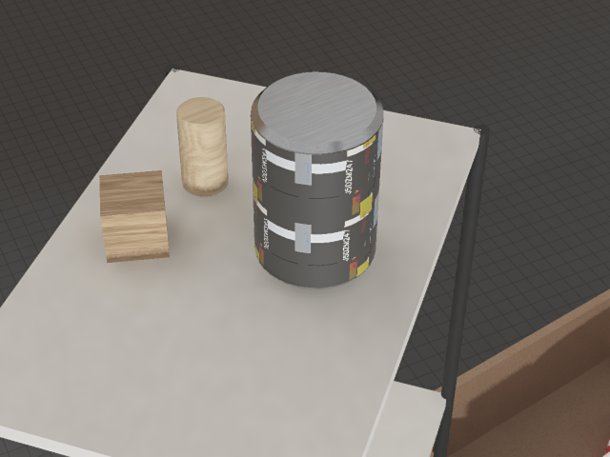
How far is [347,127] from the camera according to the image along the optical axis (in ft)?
2.172

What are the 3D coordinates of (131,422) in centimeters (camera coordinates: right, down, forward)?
(-9.3, 10.3, 65.0)

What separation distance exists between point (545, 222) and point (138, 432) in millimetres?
1072

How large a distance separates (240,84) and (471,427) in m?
0.600

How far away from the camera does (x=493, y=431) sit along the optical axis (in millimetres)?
1363

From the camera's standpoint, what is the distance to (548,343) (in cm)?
132.8

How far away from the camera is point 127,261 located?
742mm

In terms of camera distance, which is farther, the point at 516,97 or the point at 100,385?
the point at 516,97

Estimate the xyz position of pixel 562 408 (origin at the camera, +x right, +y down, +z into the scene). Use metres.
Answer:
(0.293, 0.205, 1.388)

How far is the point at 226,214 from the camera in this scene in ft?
2.541

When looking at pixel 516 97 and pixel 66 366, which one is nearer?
pixel 66 366

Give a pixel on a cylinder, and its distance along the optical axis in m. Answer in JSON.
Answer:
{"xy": [202, 146], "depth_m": 0.758}

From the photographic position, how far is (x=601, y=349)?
142.1cm

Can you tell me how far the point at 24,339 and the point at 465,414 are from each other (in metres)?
0.708

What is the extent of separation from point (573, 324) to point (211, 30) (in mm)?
881

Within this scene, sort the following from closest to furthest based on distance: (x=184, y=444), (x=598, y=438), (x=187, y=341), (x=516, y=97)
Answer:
(x=184, y=444) < (x=187, y=341) < (x=598, y=438) < (x=516, y=97)

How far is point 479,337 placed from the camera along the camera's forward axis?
1473 mm

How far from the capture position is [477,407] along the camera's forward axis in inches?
51.68
